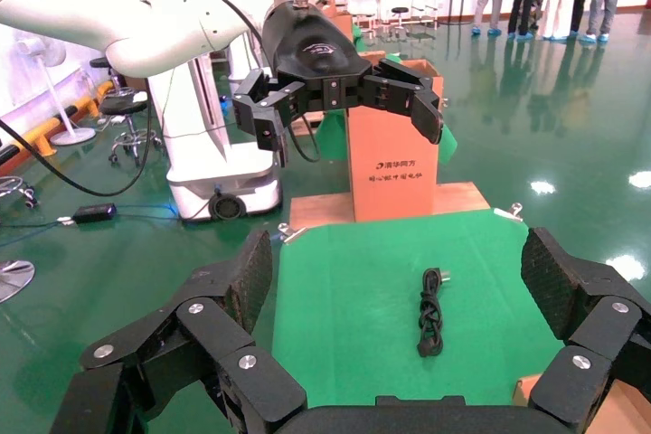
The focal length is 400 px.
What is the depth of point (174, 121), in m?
1.739
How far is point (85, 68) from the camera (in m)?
3.381
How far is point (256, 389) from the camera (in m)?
0.076
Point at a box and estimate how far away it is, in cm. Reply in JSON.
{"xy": [391, 154], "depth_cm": 155.3}
